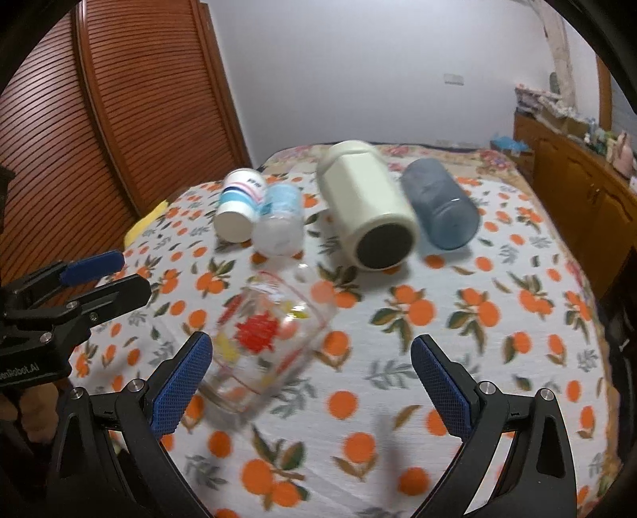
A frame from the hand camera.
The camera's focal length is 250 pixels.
### As seen in the photo, which lies farther from the camera: the slatted wooden door at <139, 100> or pixel <465, 289>?
slatted wooden door at <139, 100>

### How far from pixel <389, 411> is the slatted wooden door at <139, 100>? Measure in mm. Digits only.
1112

### What's the as-the-crow-flies distance from pixel <437, 170> to pixel <404, 185>? Measure in mm. Digits only.
45

### Measure the straight-line distance from pixel <329, 356> to pixel <465, 289>. Measure in mm. Digits only.
137

### I need to know which is nearer the camera, pixel <329, 356> or pixel <389, 411>.
pixel <389, 411>

